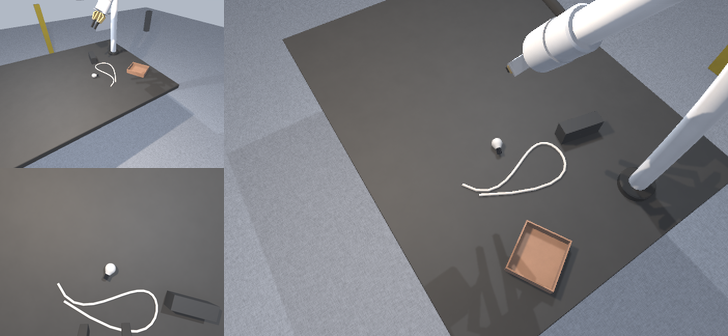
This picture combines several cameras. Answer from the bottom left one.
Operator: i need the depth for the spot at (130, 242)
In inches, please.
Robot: Its depth is about 17.6 in.
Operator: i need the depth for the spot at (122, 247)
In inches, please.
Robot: Its depth is about 17.6 in.
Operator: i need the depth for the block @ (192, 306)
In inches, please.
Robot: Its depth is about 15.5 in.
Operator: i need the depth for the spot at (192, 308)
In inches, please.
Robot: Its depth is about 15.5 in.
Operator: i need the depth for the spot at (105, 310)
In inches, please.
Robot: Its depth is about 17.4 in.
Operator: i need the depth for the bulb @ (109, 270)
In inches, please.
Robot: Its depth is about 16.4 in.
